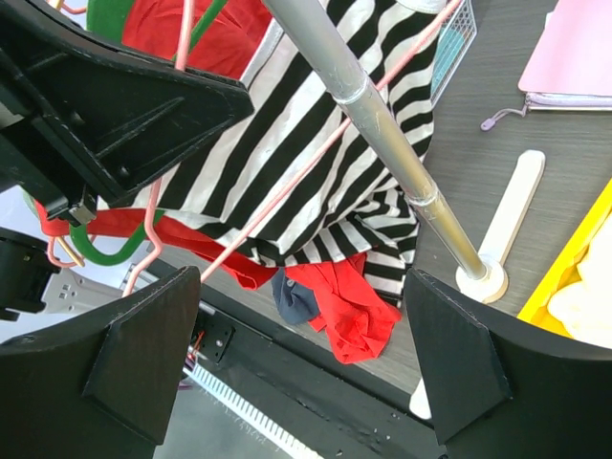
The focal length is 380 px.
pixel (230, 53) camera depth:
36.4 centimetres
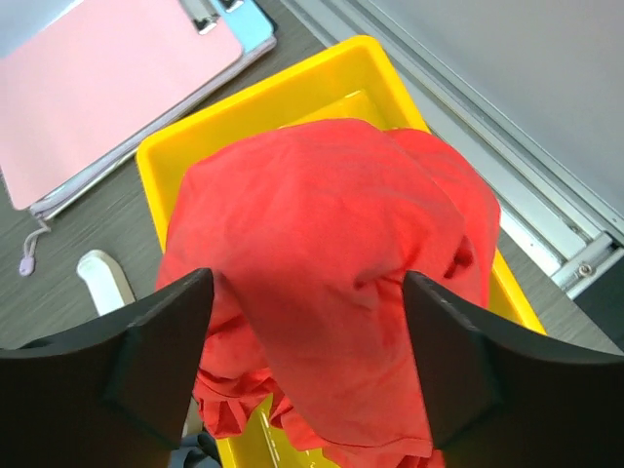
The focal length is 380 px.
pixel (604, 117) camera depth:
30.7 centimetres
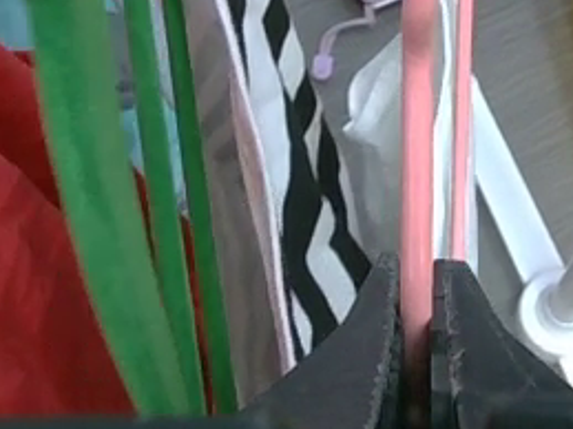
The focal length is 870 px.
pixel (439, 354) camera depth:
10.2 centimetres
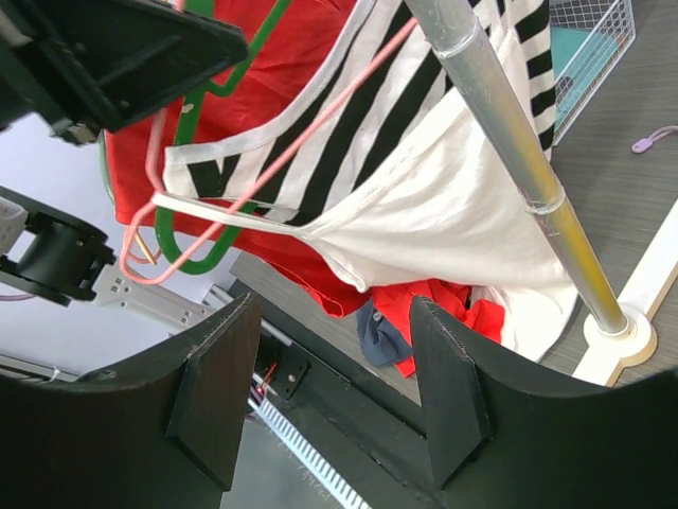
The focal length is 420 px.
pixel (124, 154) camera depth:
31.1 centimetres
